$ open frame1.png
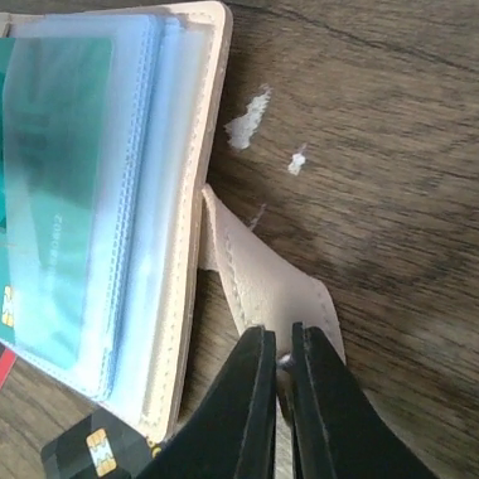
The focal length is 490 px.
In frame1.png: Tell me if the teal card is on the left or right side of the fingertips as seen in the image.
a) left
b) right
a)
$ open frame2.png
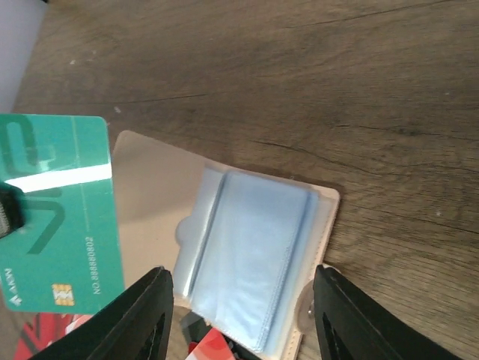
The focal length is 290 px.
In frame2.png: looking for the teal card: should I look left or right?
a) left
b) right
a)
